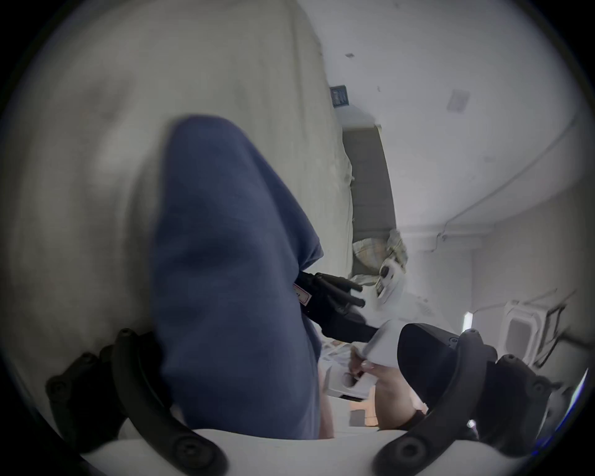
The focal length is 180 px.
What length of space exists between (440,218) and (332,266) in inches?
173.33

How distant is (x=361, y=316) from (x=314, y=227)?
0.598 ft

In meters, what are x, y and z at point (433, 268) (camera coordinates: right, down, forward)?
(4.351, 0.962, 4.550)

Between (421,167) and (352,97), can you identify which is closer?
(352,97)

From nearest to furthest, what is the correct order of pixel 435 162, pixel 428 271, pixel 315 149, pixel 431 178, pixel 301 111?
pixel 301 111
pixel 315 149
pixel 435 162
pixel 431 178
pixel 428 271

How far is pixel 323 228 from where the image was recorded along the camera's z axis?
0.380 m

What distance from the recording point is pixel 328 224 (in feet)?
1.425

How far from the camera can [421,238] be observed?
481.8 centimetres

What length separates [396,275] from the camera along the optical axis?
15.0 cm

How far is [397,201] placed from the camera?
104.60 inches

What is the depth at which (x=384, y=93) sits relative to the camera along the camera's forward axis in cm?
79.9

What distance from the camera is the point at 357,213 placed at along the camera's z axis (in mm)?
969

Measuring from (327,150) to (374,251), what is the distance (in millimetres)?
639

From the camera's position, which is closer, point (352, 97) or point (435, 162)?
point (352, 97)

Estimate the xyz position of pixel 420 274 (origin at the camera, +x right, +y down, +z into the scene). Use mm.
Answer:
(3973, 1176, 4796)

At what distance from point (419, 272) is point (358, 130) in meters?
5.466

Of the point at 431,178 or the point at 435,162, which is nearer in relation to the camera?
the point at 435,162

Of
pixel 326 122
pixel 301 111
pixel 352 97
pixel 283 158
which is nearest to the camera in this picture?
pixel 283 158

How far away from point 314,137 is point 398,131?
135.5 cm

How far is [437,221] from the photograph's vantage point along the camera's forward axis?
12.161 ft

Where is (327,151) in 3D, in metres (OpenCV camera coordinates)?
(0.078, -0.235, 0.434)

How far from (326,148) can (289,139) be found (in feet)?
0.936

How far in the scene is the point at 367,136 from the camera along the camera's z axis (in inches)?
41.47
